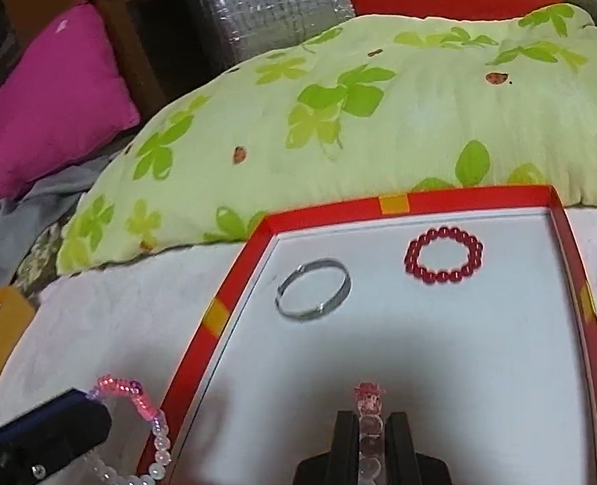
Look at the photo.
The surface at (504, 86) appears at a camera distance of 30 centimeters.
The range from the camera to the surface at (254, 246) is 38 centimeters.
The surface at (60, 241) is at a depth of 62 centimeters.
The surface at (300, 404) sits 25 centimeters from the camera.
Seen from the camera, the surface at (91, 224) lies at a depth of 54 centimeters.
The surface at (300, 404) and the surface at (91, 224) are 44 centimeters apart.
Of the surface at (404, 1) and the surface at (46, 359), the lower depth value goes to the surface at (46, 359).
